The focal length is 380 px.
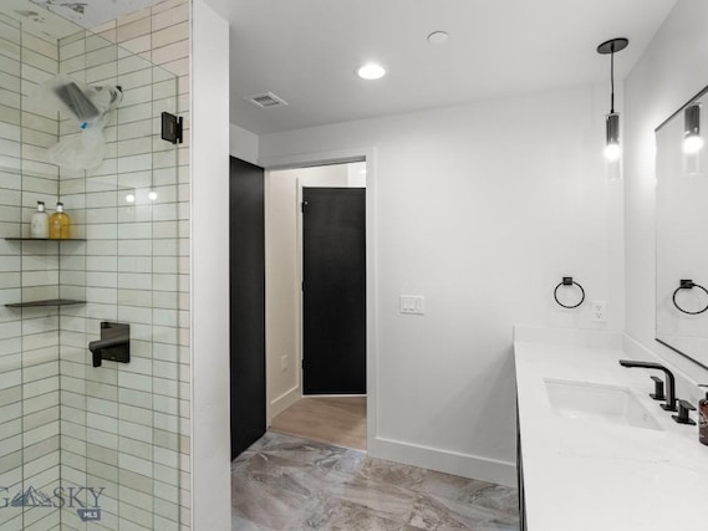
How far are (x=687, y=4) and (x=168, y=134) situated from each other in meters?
1.96

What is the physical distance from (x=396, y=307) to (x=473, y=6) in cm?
174

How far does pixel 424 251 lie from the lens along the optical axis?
100 inches

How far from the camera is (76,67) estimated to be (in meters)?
1.50

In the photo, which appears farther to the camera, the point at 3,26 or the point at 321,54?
the point at 321,54

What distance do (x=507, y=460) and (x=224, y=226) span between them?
2.16 metres

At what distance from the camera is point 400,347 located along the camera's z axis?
263 cm

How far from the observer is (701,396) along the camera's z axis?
125cm

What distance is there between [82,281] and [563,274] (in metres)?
2.44

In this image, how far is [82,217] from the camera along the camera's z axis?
1.58 meters

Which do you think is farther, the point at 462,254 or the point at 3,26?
the point at 462,254

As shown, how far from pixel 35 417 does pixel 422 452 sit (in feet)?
6.98

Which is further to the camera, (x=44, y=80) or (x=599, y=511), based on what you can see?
(x=44, y=80)

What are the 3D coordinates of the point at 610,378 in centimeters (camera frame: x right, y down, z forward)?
(110, 49, 165)

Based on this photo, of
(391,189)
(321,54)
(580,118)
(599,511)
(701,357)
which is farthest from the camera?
(391,189)

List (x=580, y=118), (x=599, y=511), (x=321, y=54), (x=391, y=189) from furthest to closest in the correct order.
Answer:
(x=391, y=189) → (x=580, y=118) → (x=321, y=54) → (x=599, y=511)

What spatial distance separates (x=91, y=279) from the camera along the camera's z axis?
1.58m

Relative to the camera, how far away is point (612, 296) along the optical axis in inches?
84.3

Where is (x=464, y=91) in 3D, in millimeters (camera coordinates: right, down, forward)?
(652, -1026, 2257)

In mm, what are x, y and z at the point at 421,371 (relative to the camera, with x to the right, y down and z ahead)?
(450, 708, 2567)

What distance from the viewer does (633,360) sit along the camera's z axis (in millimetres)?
1923

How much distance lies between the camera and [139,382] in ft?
5.03

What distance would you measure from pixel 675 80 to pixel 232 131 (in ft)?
8.26
